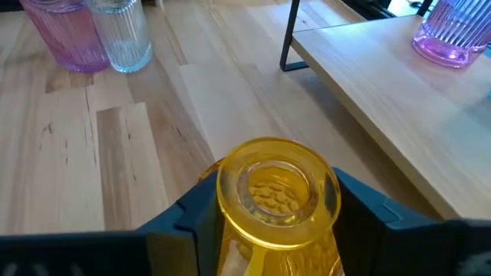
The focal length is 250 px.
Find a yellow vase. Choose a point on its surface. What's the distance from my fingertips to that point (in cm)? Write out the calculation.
Where the fingertips would meet: at (274, 180), depth ~ 10.9 cm
Yellow vase: at (278, 195), depth ~ 9.4 cm
Forward = object depth - fingertip depth = 9.4 - 10.9 = -1.5 cm
Right of the fingertips ~ 0.0 cm
Down from the fingertips ~ 0.3 cm
Total distance = sqrt(forward**2 + right**2 + down**2) = sqrt((-1.5)**2 + 0.0**2 + 0.3**2) = 1.5 cm
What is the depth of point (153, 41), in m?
0.315
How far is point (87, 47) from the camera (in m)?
0.252
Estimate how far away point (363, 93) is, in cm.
21.6
